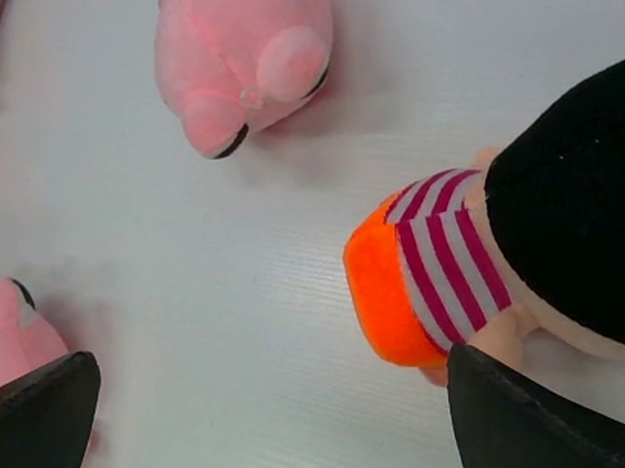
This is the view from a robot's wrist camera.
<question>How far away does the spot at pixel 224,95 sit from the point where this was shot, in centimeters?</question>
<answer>About 32.0 cm.</answer>
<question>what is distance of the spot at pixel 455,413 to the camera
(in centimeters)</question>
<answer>About 14.1 cm.</answer>
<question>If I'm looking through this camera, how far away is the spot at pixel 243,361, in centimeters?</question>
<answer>About 36.5 cm.</answer>
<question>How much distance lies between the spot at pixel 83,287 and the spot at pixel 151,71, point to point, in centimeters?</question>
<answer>About 17.1 cm.</answer>
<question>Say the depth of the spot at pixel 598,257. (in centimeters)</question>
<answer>About 19.4 cm.</answer>
